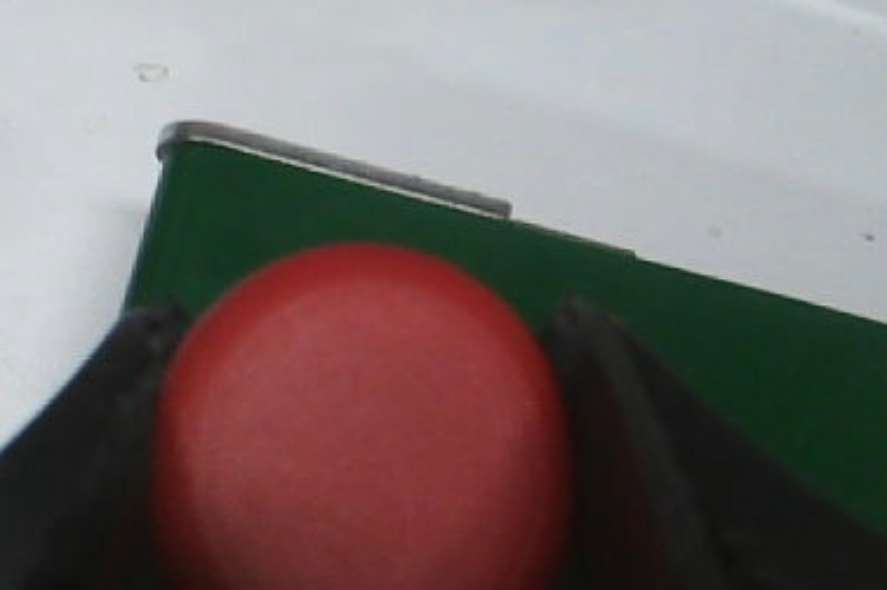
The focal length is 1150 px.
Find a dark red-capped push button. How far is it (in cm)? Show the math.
Pixel: (363, 468)
Endpoints: (154, 480), (568, 480)
Apparent span = 568 - 154 = 414 px
Real span: about 3.6 cm
Distance from the camera = focal length * real span / apparent span = 1150 * 3.6 / 414 = 10.0 cm
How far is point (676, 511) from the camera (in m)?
0.083
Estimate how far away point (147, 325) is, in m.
0.113
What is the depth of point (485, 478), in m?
0.098
